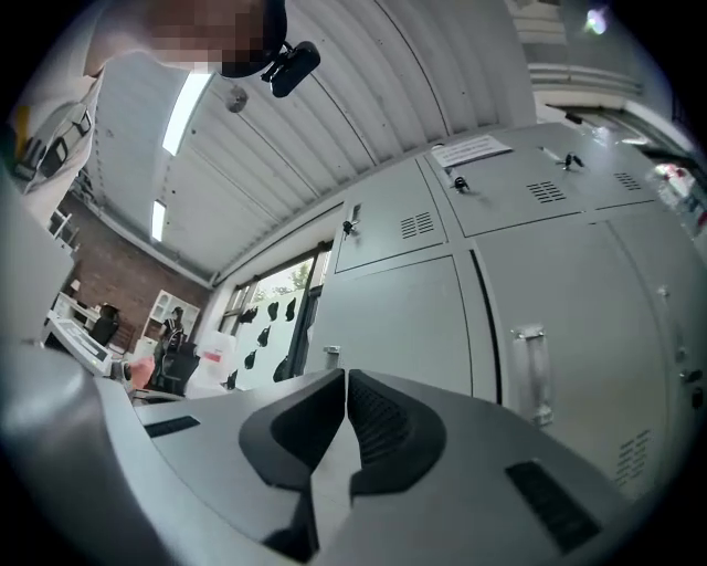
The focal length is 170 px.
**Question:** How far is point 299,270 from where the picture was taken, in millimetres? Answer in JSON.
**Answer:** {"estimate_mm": 2049}

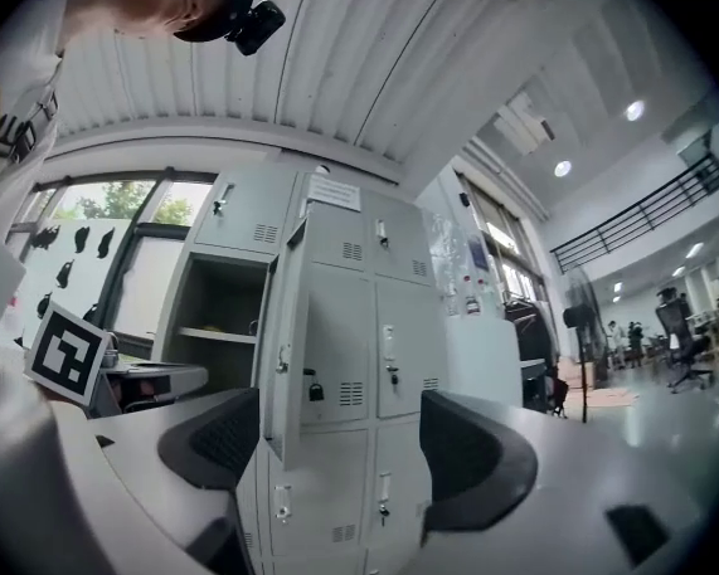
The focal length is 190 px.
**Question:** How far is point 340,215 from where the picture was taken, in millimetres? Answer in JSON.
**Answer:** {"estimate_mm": 690}

